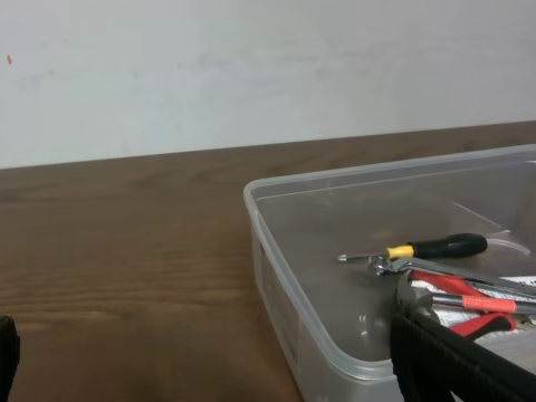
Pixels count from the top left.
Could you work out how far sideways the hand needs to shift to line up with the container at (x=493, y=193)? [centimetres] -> Looks like 28.5 cm to the right.
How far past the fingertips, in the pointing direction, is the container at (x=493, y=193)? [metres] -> 0.266 m forward.
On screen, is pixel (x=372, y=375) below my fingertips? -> Yes.
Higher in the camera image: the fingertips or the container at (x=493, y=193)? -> In the camera image, the container at (x=493, y=193) appears higher than the fingertips.
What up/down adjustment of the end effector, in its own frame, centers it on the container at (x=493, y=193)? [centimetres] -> It's 8.2 cm down in the gripper's frame.
